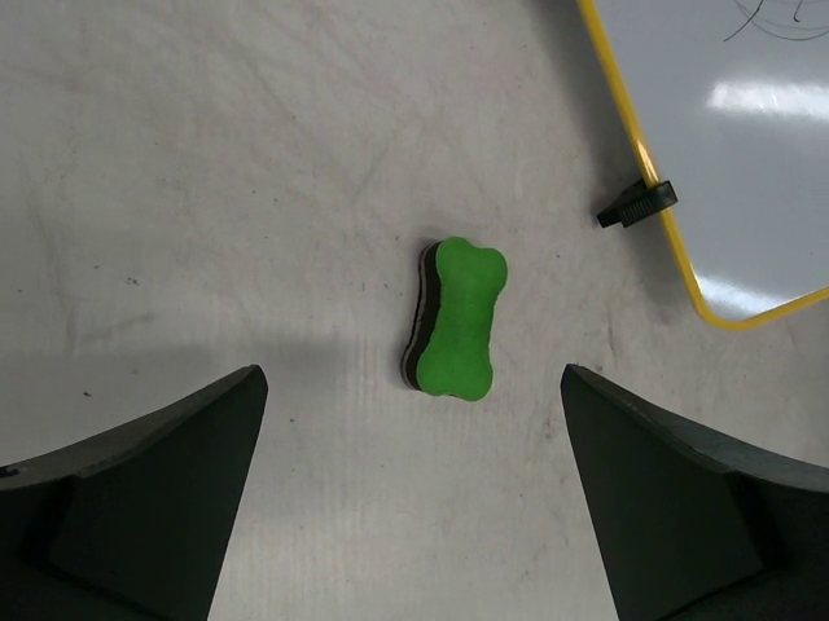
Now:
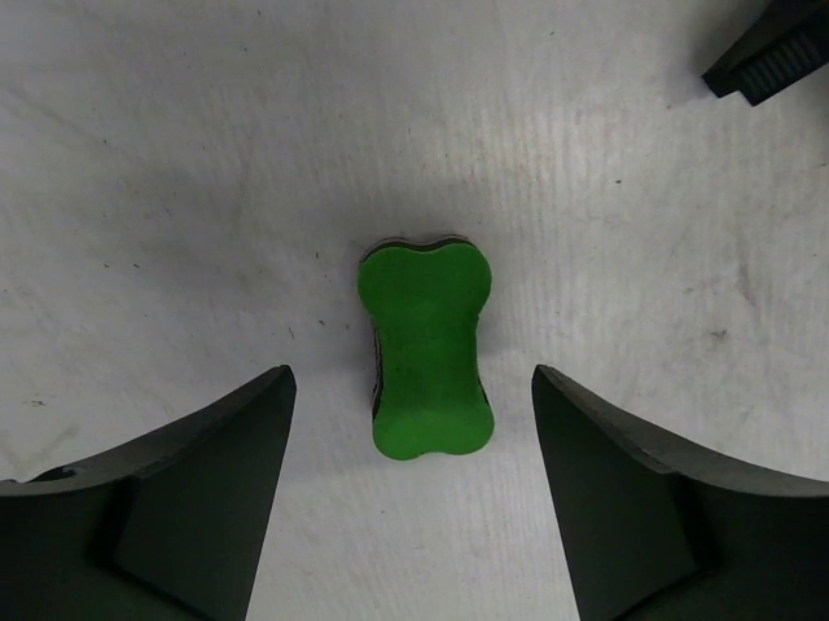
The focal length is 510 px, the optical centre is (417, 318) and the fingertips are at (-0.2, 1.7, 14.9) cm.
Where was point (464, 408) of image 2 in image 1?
[478, 361]
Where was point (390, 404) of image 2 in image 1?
[436, 344]
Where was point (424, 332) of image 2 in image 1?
[466, 297]
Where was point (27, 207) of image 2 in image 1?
[218, 133]
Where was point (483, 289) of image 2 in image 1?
[503, 281]
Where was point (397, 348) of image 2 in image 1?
[449, 302]
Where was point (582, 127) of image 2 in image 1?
[544, 221]
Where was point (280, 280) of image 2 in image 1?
[368, 246]
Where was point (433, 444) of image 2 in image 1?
[453, 386]
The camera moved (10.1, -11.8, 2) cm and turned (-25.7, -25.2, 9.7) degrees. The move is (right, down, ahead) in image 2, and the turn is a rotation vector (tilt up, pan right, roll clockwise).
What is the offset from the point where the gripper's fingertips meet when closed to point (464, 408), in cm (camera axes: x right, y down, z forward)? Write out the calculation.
Match in image 1: (478, 361)
Lens distortion: small
Without the rotation = (478, 361) rotated by (25.7, 25.2, -9.7) degrees = (741, 68)
Parallax in y = 68 - 408 = -340 px
Pixels from centre = 68 - 318 = -250 px
Depth = (focal length * move down - pixels from centre * move ahead) / parallax = (510 * (-11.8) - (-250) * 2) / (-340) = (-6018 - (-500)) / (-340) = -5518 / (-340) = 16.2 cm
Right of the camera = (x - centre x) * depth / focal length = (464 - 417) * 16.2 / 510 = 1.5 cm
Down from the camera = (y - centre y) * depth / focal length = (408 - 318) * 16.2 / 510 = 2.9 cm
Offset = (right, down, depth) - fingertips = (1.5, 2.9, 16.2) - (-0.2, 1.7, 14.9) = (1.7, 1.2, 1.3) cm
Between the fingers? maybe
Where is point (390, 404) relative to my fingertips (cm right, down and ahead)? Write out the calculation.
Match in image 1: (436, 344)
Lens distortion: small
Without the rotation = (436, 344) rotated by (25.7, 25.2, -9.7) degrees = (680, 60)
Parallax in y = 60 - 404 = -344 px
Pixels from centre = 60 - 318 = -258 px
Depth = (focal length * move down - pixels from centre * move ahead) / parallax = (510 * (-11.8) - (-258) * 2) / (-344) = (-6018 - (-516)) / (-344) = -5502 / (-344) = 16.0 cm
Right of the camera = (x - centre x) * depth / focal length = (390 - 417) * 16.0 / 510 = -0.8 cm
Down from the camera = (y - centre y) * depth / focal length = (404 - 318) * 16.0 / 510 = 2.7 cm
Offset = (right, down, depth) - fingertips = (-0.8, 2.7, 16.0) - (-0.2, 1.7, 14.9) = (-0.6, 1.0, 1.1) cm
Between the fingers? maybe
